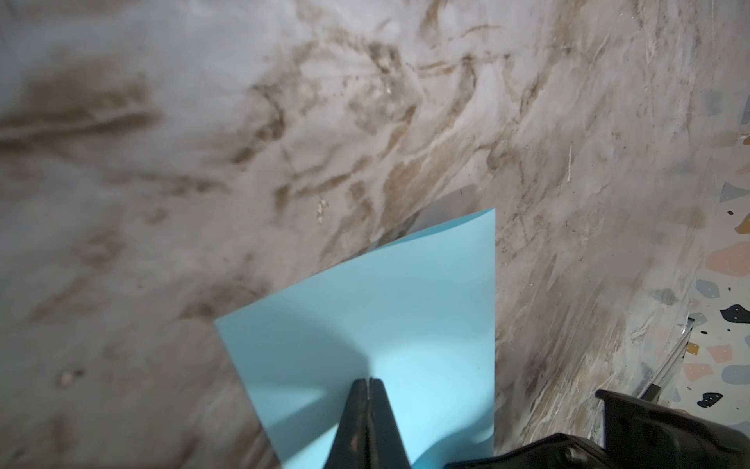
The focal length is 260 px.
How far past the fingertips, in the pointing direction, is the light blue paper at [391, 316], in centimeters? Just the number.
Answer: 1.3
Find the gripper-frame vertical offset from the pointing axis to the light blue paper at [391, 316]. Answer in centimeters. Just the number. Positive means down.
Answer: -2.4
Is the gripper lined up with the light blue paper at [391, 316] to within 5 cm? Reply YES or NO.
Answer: YES
